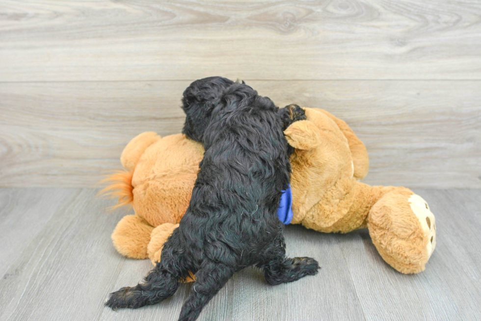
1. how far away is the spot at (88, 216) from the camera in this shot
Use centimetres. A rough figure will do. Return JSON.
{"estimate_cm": 95}
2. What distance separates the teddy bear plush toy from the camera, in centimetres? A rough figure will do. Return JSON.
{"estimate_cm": 79}
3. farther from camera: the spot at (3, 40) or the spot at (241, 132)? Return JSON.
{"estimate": "spot at (3, 40)"}
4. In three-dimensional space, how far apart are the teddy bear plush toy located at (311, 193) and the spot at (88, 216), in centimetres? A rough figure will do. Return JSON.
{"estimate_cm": 44}
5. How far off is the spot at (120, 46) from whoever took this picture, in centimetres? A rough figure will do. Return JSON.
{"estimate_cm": 92}
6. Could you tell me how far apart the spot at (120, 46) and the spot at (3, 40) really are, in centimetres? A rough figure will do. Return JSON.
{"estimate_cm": 22}
